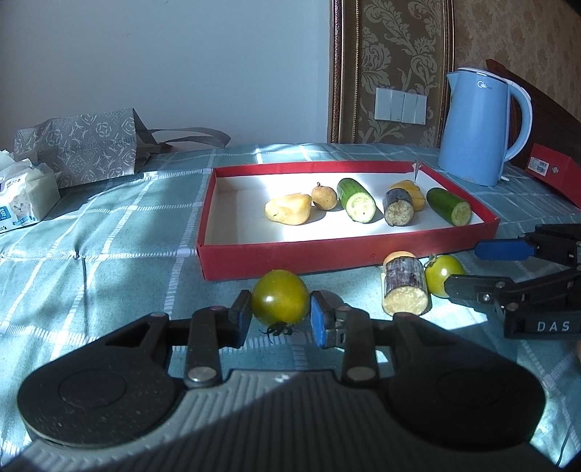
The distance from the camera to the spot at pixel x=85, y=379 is 4.8 cm.
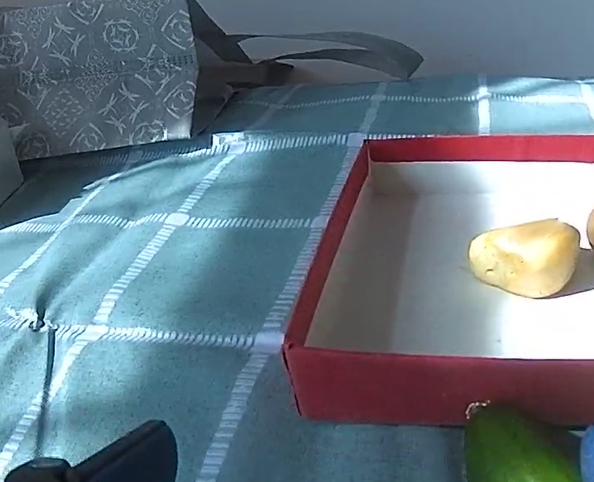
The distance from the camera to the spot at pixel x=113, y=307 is 29.9 cm.
